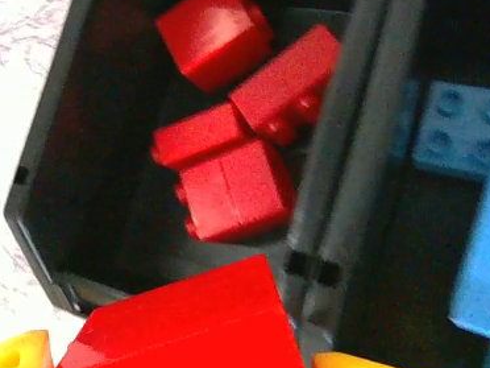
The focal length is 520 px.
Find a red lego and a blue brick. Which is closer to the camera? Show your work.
Red lego: at (216, 33), depth ≈ 22.9 cm
Blue brick: at (465, 122), depth ≈ 18.9 cm
Compare the depths: 18.9 < 22.9
Closer: blue brick
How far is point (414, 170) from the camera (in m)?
0.210
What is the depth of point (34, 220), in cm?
20.5
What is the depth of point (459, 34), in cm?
21.1
